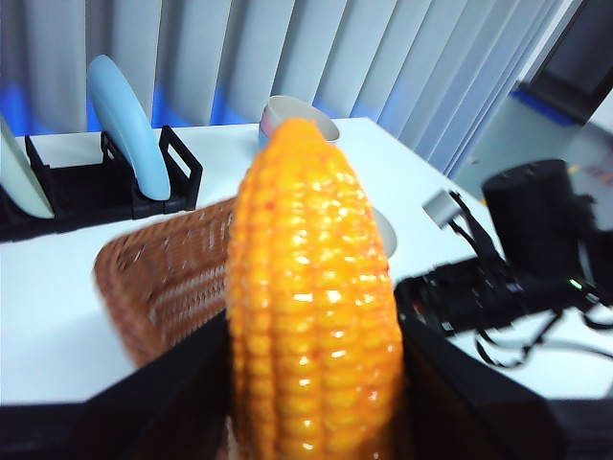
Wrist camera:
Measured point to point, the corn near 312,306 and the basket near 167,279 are 0.340 meters apart.
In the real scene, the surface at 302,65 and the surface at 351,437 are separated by 1.015 meters, point to point.
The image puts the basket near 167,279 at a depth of 0.403 meters.
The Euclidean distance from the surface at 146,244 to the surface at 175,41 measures 0.553 meters.
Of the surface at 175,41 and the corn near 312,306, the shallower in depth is the corn near 312,306.
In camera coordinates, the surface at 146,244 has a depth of 0.372 meters.
